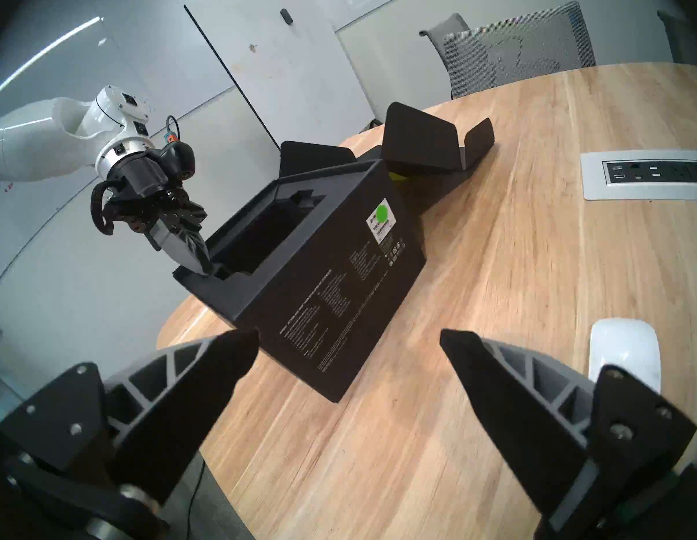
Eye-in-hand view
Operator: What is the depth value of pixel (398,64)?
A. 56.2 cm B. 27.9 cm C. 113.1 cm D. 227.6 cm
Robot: D
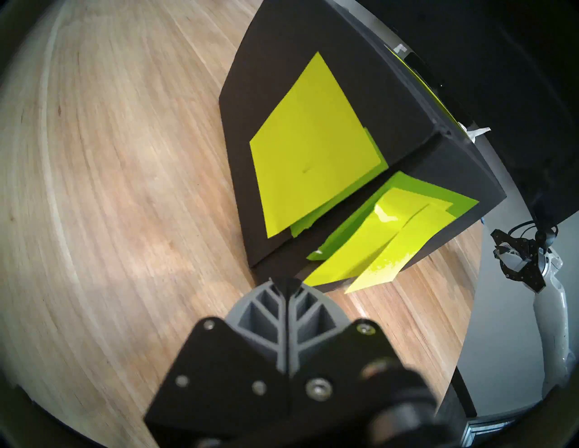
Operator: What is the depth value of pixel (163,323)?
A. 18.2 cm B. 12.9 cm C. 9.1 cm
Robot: B
